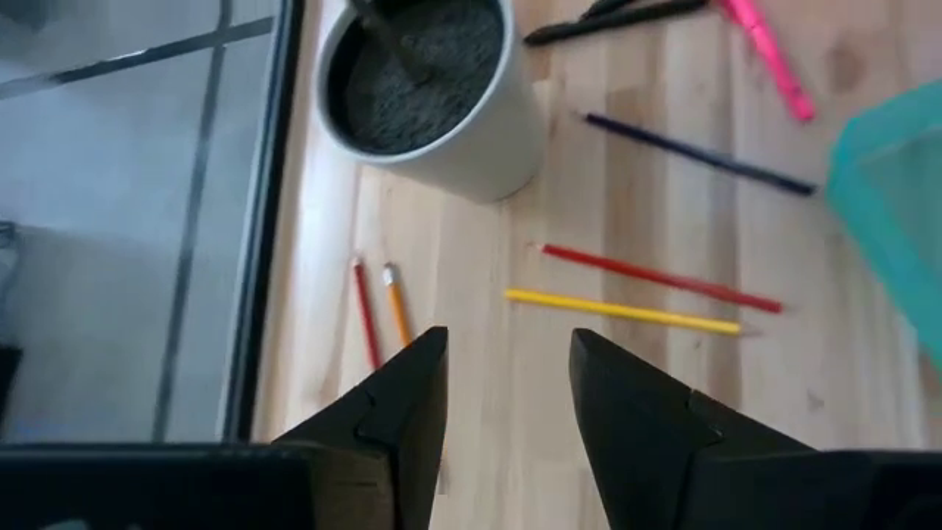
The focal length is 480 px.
(1) If x were measured rightward from the left edge, which of the thin black stick at <714, 159> and the image centre would have the higher x, the object or the centre? Format: JSON
Solution: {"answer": "the object"}
(2) If I push the thin black stick at <714, 159> from its right side, will it move toward the centre or away from the centre of the photo? Format: JSON
Solution: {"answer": "toward the centre"}
(3) If you stood in front of the camera facing into its lens, which hand would be on the side of the pink pen at <792, 96>: left or right? Format: JSON
Solution: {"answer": "left"}
